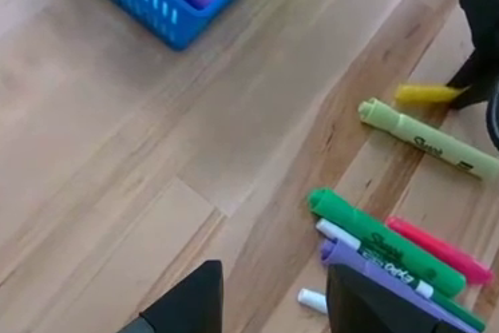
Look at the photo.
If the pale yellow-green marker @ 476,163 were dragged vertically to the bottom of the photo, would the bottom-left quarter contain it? No
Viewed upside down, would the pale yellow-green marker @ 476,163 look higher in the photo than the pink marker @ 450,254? No
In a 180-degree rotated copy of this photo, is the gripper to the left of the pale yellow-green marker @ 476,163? No
